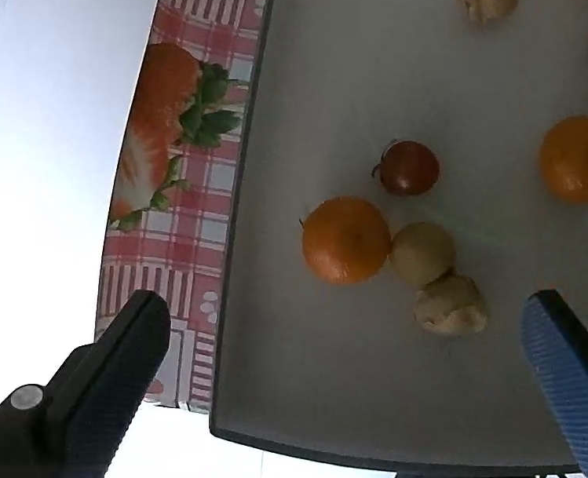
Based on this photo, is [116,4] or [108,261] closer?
[108,261]

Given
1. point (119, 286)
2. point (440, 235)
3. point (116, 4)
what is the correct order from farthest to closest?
1. point (116, 4)
2. point (119, 286)
3. point (440, 235)

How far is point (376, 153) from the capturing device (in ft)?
0.69

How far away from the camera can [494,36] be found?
198 mm

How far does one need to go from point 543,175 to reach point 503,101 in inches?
1.59

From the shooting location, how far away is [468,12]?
0.604ft

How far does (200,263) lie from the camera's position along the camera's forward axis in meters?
0.23

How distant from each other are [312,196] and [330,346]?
0.07 meters

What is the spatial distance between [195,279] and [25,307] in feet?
2.72

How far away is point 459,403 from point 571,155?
0.12 meters

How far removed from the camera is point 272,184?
218 millimetres

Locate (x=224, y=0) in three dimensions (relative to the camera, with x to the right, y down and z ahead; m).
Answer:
(-0.036, -0.115, 0.215)

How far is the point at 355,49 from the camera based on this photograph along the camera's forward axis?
20.9 centimetres

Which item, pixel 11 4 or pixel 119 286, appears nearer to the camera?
pixel 119 286

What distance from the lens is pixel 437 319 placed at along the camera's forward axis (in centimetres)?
18.9

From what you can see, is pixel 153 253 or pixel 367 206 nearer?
pixel 367 206

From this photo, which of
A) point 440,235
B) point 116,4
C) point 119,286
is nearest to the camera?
point 440,235

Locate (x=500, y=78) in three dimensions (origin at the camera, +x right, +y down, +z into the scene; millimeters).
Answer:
(95, -72, 199)

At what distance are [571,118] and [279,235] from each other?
0.461 feet

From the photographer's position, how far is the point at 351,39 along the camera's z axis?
0.21 metres

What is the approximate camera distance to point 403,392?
8.47 inches

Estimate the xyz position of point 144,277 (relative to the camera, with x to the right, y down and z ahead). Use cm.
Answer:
(-7.1, 1.9, 22.1)

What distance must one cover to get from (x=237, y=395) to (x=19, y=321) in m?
0.86
